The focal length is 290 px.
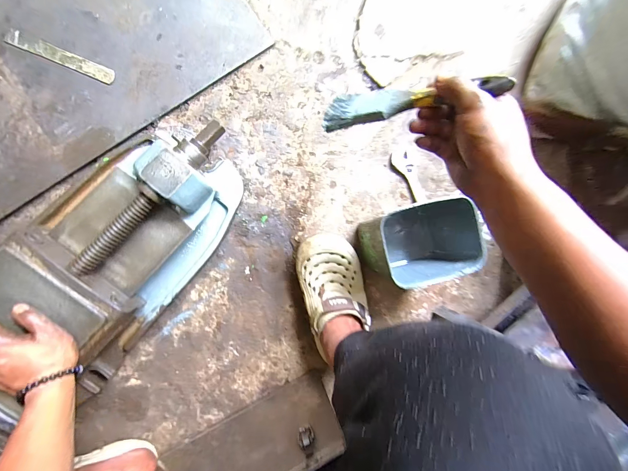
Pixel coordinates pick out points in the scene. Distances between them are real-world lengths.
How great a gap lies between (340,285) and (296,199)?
19.6 cm

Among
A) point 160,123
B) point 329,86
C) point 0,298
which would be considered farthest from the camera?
point 329,86

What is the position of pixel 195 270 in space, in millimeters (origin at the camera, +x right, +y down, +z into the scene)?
(-216, 63, 526)

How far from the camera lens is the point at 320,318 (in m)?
0.482

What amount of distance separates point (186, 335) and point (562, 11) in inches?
40.43

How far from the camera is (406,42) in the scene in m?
0.613

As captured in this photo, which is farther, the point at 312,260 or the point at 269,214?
the point at 269,214

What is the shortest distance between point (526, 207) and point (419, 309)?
432 mm

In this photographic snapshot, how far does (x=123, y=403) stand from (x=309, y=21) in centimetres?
83.2

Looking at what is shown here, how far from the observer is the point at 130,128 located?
515mm

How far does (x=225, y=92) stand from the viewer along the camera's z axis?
0.554 meters

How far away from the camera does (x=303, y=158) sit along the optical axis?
1.924 ft

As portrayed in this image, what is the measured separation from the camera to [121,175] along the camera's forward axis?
45.1 centimetres

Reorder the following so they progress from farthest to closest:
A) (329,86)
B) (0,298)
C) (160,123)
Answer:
1. (329,86)
2. (160,123)
3. (0,298)

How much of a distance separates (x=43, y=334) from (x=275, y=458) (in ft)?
1.164

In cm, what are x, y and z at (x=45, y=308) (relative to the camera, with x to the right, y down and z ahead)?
(-36.9, 10.1, 39.6)

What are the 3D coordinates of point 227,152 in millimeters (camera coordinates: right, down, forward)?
(-168, -161, 559)

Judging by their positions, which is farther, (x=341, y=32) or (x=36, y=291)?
(x=341, y=32)

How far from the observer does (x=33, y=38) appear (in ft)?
1.598

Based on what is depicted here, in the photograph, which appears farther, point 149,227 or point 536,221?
point 149,227

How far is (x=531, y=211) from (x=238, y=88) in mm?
531

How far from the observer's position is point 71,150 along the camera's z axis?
1.649 feet

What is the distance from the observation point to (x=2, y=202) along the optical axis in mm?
487
